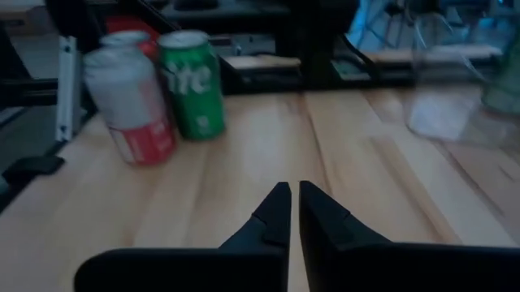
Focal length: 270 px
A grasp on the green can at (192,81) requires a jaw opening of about 2.3 inches.
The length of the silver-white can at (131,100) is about 6.2 inches.
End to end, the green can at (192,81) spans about 5.0 inches.
